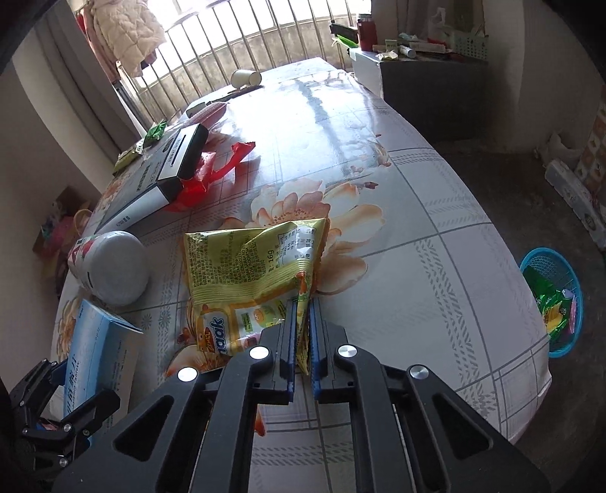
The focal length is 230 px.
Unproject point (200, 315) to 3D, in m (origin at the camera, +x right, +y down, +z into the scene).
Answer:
(-0.058, 0.038, 0.124)

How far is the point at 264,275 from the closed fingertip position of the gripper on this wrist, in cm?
3.2

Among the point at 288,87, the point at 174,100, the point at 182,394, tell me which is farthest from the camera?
the point at 174,100

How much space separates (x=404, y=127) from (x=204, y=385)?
0.273 metres

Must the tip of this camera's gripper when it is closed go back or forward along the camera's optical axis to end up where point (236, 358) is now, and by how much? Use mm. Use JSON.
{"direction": "back", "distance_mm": 57}

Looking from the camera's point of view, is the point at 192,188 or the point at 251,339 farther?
the point at 192,188

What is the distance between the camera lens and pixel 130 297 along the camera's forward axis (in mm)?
161

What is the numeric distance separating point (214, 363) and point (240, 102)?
45.2 centimetres

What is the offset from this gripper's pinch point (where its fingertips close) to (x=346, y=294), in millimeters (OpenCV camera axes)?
(26, -10, 6)

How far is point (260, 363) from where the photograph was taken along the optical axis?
0.234 feet

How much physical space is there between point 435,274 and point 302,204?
4.43 inches

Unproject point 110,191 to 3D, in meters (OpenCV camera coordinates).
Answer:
(-0.408, -0.126, 0.361)

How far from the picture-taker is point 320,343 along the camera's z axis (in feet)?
0.273

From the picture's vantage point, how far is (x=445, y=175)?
163 mm

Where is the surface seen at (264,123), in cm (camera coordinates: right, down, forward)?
(-5.0, -17.7, 28.8)

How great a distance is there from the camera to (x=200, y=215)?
0.701 ft

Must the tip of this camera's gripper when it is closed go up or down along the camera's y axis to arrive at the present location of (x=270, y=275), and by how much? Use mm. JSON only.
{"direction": "up", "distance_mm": 23}

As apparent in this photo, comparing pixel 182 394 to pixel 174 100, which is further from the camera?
pixel 174 100

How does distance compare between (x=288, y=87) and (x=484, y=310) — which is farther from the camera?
(x=288, y=87)

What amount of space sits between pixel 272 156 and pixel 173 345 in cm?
20.3

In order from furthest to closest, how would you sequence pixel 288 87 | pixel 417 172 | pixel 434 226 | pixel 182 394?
pixel 288 87 → pixel 417 172 → pixel 434 226 → pixel 182 394

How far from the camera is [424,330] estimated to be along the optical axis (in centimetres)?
11.0

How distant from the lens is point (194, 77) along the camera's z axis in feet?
4.956

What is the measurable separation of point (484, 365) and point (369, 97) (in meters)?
0.332

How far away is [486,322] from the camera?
0.323 ft

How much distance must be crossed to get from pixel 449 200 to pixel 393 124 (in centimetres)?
12.4

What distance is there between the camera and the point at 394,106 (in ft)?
2.332
